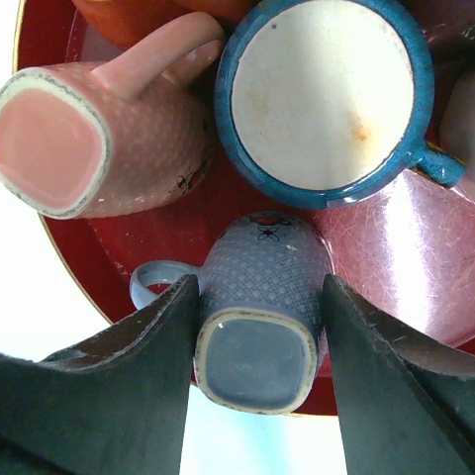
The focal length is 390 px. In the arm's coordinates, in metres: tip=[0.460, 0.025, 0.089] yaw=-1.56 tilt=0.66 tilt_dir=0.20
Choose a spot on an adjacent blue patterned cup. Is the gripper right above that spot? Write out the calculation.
Adjacent blue patterned cup: pixel (325, 89)
Spot straight below the gripper: (261, 283)
Offset right in the image ≈ 0.022 m
Offset up in the image ≈ 0.070 m
Image right, in the arm's axes = (cos(yaw), sin(yaw)) = (cos(-1.56), sin(-1.56)) = (0.011, -1.000)
Image up, in the arm's axes = (-sin(yaw), cos(yaw)) = (1.000, 0.011)
Move = offset right · image right + offset up · image up = 0.022 · (0.011, -1.000) + 0.070 · (1.000, 0.011) = (0.070, -0.021) m
New position = tip + move = (0.460, 0.025) + (0.070, -0.021) = (0.530, 0.004) m
Distance to move = √(0.070² + (-0.021)²) = 0.073 m
Lined up (within 0.02 m)? 0.073 ≥ 0.02, so no
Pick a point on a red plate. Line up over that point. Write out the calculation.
Red plate: pixel (450, 266)
Spot straight below the gripper: (261, 283)
Offset right in the image ≈ 0.091 m
Offset up in the image ≈ -0.011 m, ignoring height (the point only appears above the landing spot because of the viewpoint)
Image right, in the arm's axes = (cos(yaw), sin(yaw)) = (cos(-1.56), sin(-1.56)) = (0.011, -1.000)
Image up, in the arm's axes = (-sin(yaw), cos(yaw)) = (1.000, 0.011)
Move = offset right · image right + offset up · image up = 0.091 · (0.011, -1.000) + (-0.011) · (1.000, 0.011) = (-0.010, -0.091) m
New position = tip + move = (0.460, 0.025) + (-0.010, -0.091) = (0.450, -0.066) m
Distance to move = √((-0.010)² + (-0.091)²) = 0.092 m
Lined up before moving (within 0.02 m)? 0.092 ≥ 0.02, so no
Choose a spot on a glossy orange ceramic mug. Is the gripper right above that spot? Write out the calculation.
Glossy orange ceramic mug: pixel (123, 20)
Spot straight below the gripper: (261, 283)
Offset right in the image ≈ -0.058 m
Offset up in the image ≈ 0.101 m
Image right, in the arm's axes = (cos(yaw), sin(yaw)) = (cos(-1.56), sin(-1.56)) = (0.011, -1.000)
Image up, in the arm's axes = (-sin(yaw), cos(yaw)) = (1.000, 0.011)
Move = offset right · image right + offset up · image up = -0.058 · (0.011, -1.000) + 0.101 · (1.000, 0.011) = (0.100, 0.059) m
New position = tip + move = (0.460, 0.025) + (0.100, 0.059) = (0.560, 0.084) m
Distance to move = √(0.100² + 0.059²) = 0.116 m
Lined up (within 0.02 m)? 0.116 ≥ 0.02, so no
